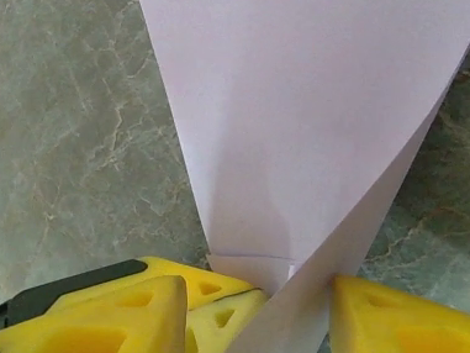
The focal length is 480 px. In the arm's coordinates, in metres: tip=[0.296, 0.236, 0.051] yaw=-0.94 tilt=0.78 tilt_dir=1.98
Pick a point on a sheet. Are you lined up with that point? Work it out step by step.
Sheet: at (326, 11)
Where the gripper would land if lowered vertically: (307, 267)
Error right in the picture: about -0.010 m (measured in the arm's xy plane; from this camera angle, the point appears right of the landing spot)
Error up in the picture: about 0.052 m
Picture right, in the arm's axes = (cos(yaw), sin(yaw)) = (cos(-0.94), sin(-0.94)) = (0.590, -0.808)
Picture up, in the arm's axes = (-sin(yaw), cos(yaw)) = (0.808, 0.590)
Move = error right * picture right + error up * picture up = -0.010 * (0.590, -0.808) + 0.052 * (0.808, 0.590) = (0.036, 0.039) m
New position = tip + move = (0.296, 0.236) + (0.036, 0.039) = (0.332, 0.275) m
Length of the move = sqrt(0.036^2 + 0.039^2) = 0.053 m
Lined up (within 0.02 m)? 0.053 >= 0.02, so no
